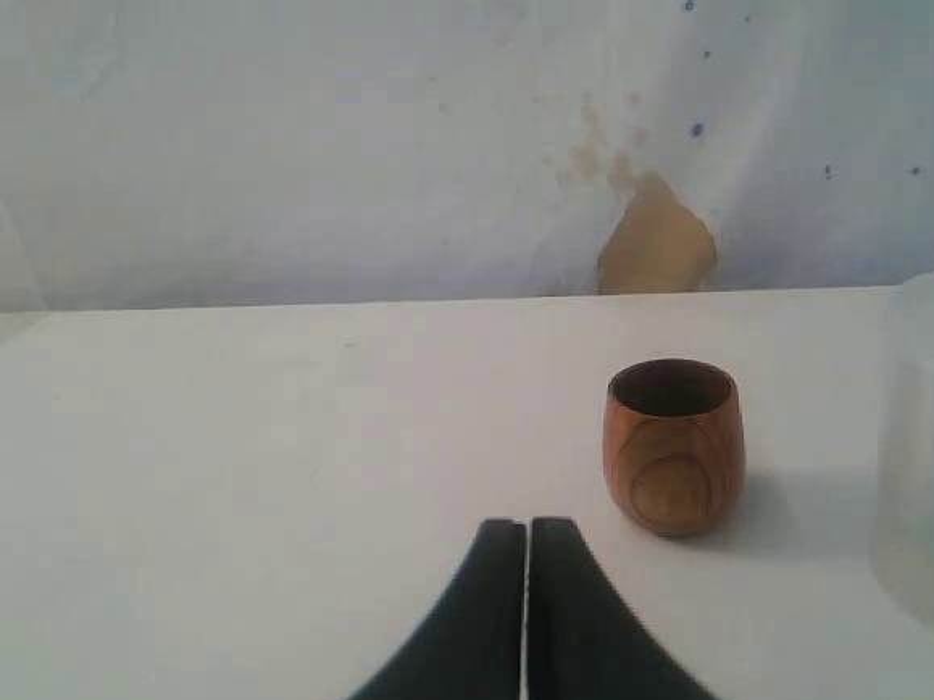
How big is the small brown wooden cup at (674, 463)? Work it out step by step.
Physical size ≈ 9.5 cm
Edge pixels: (674, 360), (674, 536)
Size in the image = 536 - 360 = 176 px
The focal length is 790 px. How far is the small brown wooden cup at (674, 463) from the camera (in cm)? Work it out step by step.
Depth = focal length * physical size / size in the image = 790 * 9.5 / 176 = 42.6 cm
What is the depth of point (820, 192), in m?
0.712
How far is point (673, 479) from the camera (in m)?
0.398
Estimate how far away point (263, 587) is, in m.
0.413
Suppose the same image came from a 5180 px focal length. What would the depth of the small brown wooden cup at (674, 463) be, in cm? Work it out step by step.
Depth = focal length * physical size / size in the image = 5180 * 9.5 / 176 = 279.6 cm
